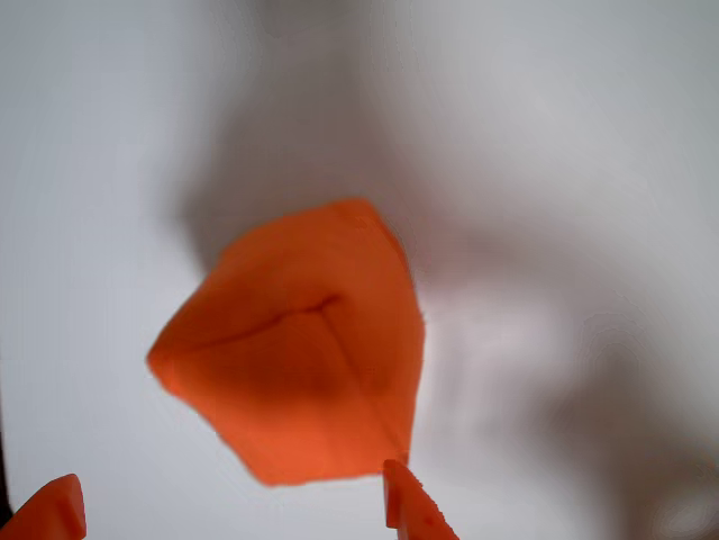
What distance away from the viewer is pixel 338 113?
15.0 cm

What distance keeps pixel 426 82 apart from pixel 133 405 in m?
0.21

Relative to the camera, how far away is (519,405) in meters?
0.20

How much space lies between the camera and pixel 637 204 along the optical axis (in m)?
0.16

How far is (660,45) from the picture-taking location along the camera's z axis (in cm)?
13.8

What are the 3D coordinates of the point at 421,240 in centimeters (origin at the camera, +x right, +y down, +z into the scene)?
(2.8, -1.5, 16.7)

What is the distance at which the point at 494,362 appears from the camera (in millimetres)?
187

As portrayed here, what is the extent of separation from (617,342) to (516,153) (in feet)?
0.33

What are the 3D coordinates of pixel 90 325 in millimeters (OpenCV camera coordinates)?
(-128, 24, 187)

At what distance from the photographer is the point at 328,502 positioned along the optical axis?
22.5 cm

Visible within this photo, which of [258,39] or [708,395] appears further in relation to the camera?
[708,395]

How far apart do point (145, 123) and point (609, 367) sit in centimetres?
23.0

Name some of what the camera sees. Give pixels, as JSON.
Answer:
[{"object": "orange bag", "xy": [298, 365]}]

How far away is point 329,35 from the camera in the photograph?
0.463 ft

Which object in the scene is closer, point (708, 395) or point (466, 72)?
point (466, 72)

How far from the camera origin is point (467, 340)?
7.23 inches

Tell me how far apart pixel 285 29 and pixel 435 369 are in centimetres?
15.7
